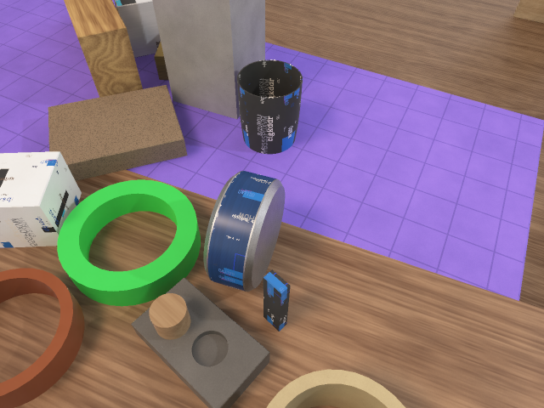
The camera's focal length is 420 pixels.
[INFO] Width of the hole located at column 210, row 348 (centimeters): 2.4 centimeters
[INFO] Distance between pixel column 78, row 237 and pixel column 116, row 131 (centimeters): 12.6 centimeters
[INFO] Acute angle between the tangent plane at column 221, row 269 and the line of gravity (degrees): 13°
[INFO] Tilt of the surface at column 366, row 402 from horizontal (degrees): 90°
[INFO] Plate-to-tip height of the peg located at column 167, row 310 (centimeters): 2.0 centimeters
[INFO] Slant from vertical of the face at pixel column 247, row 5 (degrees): 0°
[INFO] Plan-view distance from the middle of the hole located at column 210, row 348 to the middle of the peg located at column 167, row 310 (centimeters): 3.2 centimeters
